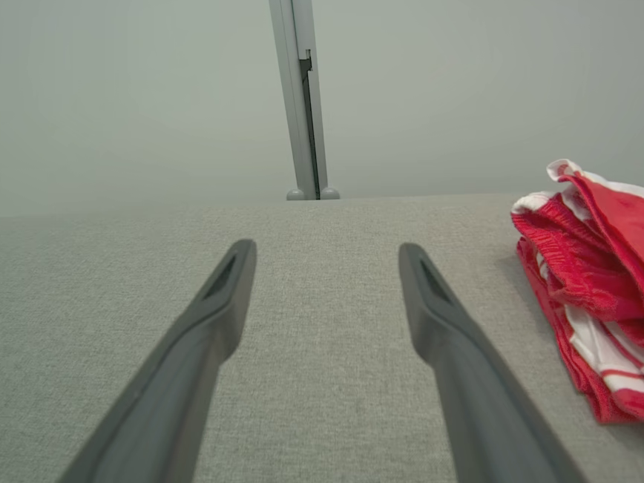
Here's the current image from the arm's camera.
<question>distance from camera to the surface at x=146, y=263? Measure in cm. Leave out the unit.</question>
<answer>34.5</answer>
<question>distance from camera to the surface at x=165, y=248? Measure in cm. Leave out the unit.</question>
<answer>36.4</answer>
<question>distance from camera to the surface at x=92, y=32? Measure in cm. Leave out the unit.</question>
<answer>62.3</answer>
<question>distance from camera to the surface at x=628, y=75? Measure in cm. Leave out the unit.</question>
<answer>54.5</answer>
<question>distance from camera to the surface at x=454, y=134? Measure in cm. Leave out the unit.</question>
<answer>64.0</answer>
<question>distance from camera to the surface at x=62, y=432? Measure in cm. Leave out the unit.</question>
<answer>21.1</answer>
